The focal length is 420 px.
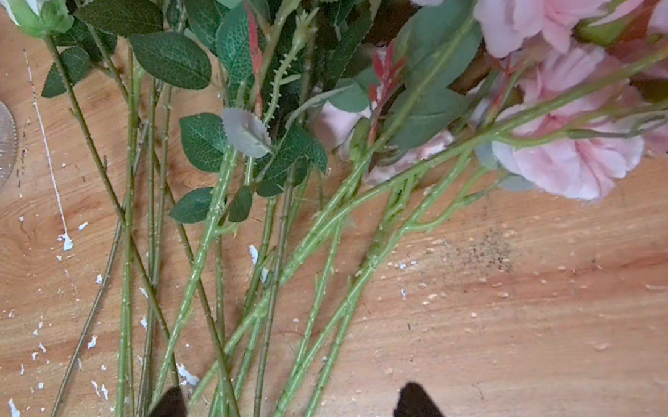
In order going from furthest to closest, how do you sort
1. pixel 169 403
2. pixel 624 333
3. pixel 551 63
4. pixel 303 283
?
1. pixel 303 283
2. pixel 624 333
3. pixel 551 63
4. pixel 169 403

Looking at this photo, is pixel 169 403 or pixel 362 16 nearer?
pixel 169 403

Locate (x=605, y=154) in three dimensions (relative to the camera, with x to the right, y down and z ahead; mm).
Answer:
(112, -22, 184)

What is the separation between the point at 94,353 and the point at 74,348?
20mm

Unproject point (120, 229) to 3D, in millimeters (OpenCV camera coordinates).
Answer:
(-160, 14, 297)

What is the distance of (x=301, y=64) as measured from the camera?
204mm

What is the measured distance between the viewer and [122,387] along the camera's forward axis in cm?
29.7

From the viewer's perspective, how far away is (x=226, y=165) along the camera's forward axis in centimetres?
20.8

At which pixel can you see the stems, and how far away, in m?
(220,332), 0.271 m

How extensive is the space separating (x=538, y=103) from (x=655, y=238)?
0.093m

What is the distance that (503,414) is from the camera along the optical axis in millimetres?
235

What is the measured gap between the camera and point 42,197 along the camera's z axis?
33.0cm

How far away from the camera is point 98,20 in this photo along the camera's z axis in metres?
0.219

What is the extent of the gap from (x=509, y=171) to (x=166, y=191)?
0.218 metres

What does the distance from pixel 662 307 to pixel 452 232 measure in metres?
0.097

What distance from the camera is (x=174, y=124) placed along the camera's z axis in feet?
0.962

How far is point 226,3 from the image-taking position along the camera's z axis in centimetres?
20.3

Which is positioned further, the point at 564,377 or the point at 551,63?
the point at 564,377
